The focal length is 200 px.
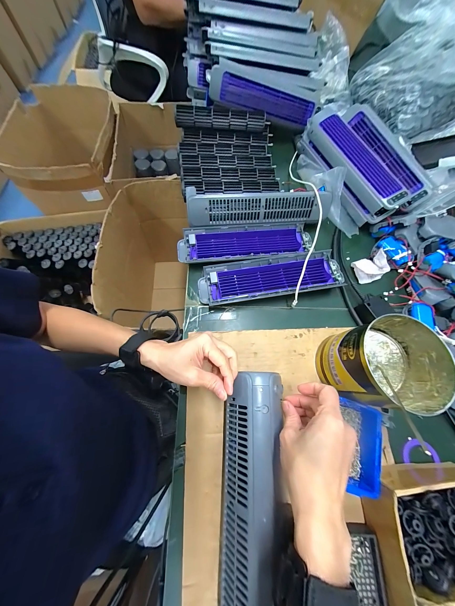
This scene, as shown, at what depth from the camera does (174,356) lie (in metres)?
0.270

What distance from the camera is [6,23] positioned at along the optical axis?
118.7 cm

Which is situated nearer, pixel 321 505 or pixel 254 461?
pixel 321 505

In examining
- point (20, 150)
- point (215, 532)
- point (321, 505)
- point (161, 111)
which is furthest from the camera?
point (20, 150)

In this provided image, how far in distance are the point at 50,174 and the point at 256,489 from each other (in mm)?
1088

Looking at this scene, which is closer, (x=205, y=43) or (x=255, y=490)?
(x=255, y=490)

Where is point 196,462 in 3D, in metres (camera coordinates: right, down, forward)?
(-0.047, 0.238, 0.300)

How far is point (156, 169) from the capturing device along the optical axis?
3.220 feet

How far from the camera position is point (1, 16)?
1.142 meters

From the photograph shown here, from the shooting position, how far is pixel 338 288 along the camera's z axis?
0.424m

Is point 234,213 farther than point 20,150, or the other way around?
point 20,150

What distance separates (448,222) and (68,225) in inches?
52.61

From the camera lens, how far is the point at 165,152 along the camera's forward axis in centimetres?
98.7

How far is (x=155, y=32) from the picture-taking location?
28.91 inches

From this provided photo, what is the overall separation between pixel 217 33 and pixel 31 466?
2.557ft

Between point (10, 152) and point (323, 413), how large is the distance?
1801 mm

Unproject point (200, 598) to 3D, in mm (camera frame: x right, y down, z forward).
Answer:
(-34, 371, 253)

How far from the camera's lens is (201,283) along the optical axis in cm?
40.6

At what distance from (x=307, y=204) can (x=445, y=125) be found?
1.606ft

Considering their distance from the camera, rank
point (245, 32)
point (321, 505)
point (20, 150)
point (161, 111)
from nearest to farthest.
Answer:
1. point (321, 505)
2. point (245, 32)
3. point (161, 111)
4. point (20, 150)

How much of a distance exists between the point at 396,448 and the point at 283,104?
2.477 feet

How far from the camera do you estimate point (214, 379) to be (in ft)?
0.910

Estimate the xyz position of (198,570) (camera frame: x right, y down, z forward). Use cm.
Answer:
(-3.7, 34.6, 26.0)
